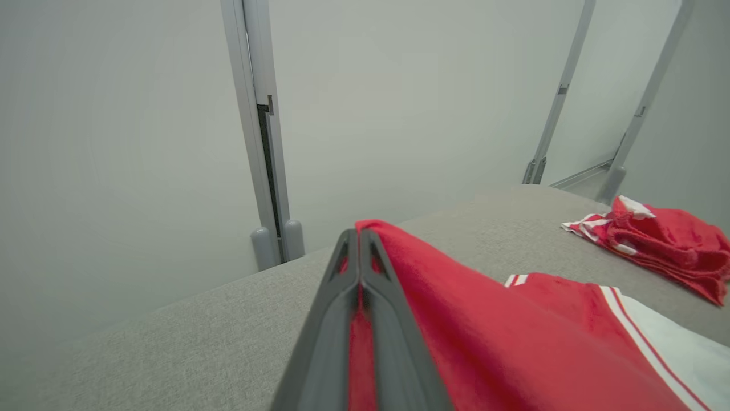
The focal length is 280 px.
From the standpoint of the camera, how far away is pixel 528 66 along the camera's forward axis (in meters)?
0.827

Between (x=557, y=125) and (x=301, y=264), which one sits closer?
(x=301, y=264)

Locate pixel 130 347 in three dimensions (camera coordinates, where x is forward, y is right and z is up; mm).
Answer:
(230, -199, -108)

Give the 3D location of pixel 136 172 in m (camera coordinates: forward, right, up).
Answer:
(0.439, -0.369, 0.078)

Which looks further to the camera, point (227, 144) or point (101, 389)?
point (227, 144)

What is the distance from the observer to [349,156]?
648mm

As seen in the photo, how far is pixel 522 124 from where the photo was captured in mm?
955

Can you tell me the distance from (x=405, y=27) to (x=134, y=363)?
679 millimetres

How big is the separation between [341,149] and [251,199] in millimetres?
220

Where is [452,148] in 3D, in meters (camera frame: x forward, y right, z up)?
(0.823, 0.256, 0.211)

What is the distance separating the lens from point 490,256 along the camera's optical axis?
1.119 ft

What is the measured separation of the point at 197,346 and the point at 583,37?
4.236 feet

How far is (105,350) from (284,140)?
0.424 metres

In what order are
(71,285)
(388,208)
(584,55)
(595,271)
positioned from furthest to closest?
(584,55) → (388,208) → (71,285) → (595,271)

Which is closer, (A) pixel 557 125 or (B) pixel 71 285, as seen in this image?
(B) pixel 71 285

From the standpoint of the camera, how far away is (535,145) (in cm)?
107.0

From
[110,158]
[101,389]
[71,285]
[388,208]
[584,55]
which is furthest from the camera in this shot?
[584,55]

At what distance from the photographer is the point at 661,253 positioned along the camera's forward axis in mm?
311

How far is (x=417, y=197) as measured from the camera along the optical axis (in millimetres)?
845

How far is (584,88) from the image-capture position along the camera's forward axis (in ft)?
3.377

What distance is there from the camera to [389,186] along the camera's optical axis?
0.758 metres

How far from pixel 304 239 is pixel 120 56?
468 mm

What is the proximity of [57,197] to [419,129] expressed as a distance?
709mm
